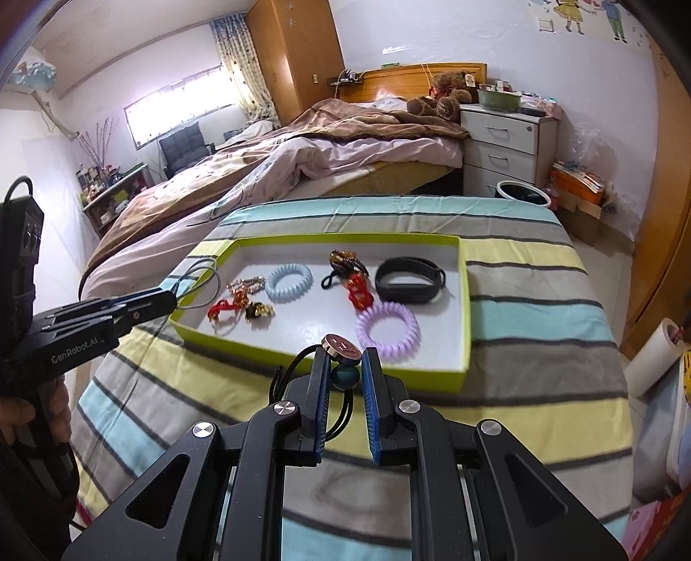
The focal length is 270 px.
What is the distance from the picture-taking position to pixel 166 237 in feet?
2.028

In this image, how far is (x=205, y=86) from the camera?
1924 mm

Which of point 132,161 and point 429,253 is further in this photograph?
point 132,161

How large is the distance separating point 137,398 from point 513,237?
473 millimetres

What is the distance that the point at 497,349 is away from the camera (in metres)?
0.181

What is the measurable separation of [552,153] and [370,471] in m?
1.488

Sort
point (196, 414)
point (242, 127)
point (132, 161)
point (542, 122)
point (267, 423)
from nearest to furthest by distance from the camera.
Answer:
point (267, 423)
point (196, 414)
point (542, 122)
point (132, 161)
point (242, 127)

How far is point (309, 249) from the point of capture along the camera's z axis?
308mm

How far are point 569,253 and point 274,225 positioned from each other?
1.410 ft

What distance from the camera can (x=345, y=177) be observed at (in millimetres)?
879

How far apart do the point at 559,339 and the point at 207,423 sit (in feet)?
0.803

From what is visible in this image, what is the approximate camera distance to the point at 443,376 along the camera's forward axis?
0.151 m

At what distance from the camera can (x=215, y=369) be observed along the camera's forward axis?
8.68 inches

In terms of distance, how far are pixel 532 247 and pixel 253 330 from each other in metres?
0.324

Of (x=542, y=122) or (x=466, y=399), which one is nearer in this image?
(x=466, y=399)

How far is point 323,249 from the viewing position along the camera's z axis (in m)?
0.303

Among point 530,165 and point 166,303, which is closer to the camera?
point 166,303

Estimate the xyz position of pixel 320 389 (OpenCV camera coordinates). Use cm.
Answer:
(-0.8, 3.5, 8.9)

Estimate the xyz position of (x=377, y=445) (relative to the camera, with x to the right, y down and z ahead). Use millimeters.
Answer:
(10, 45, 67)

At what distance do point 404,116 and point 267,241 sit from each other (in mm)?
1220

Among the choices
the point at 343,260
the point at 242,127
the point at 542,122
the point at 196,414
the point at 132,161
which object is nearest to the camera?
the point at 196,414

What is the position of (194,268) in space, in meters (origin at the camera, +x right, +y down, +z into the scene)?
(-0.229, -0.033, 0.362)

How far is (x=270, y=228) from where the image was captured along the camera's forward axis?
40.8cm
